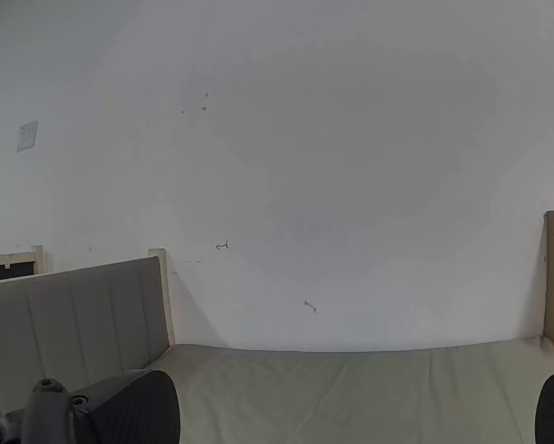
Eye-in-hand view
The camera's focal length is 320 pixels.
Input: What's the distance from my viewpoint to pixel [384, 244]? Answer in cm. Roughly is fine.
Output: 109 cm
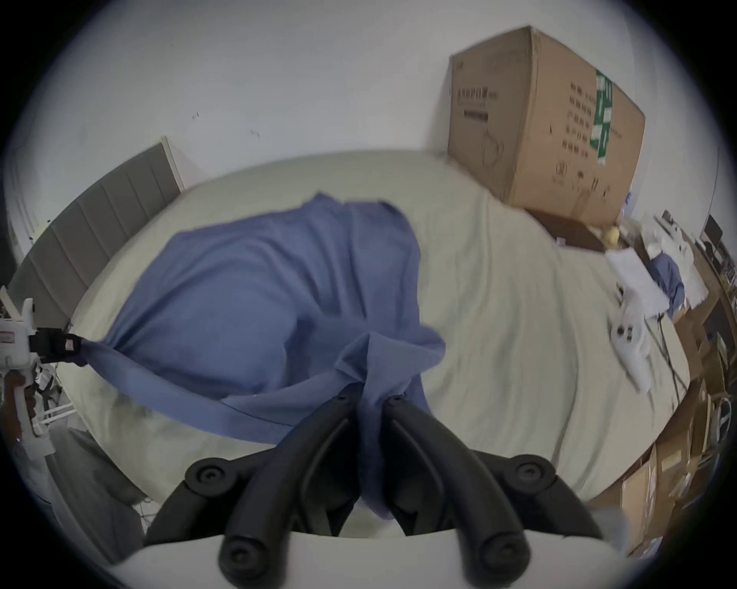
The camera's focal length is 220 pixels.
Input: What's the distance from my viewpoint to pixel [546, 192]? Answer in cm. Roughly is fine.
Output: 41 cm
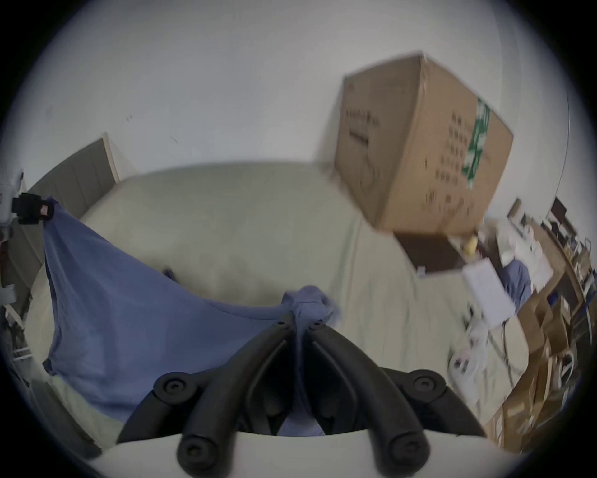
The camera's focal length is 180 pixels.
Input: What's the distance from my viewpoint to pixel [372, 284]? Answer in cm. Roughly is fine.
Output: 35 cm
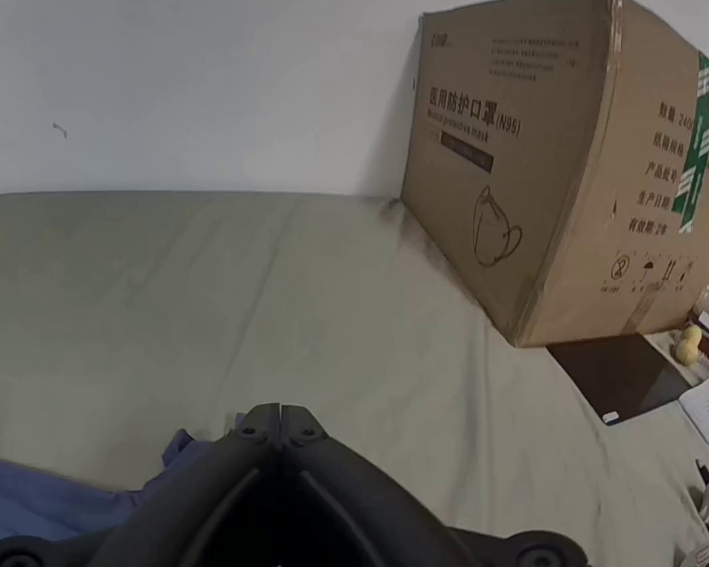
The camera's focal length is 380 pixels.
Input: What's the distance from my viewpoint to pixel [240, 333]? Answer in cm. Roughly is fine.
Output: 46 cm
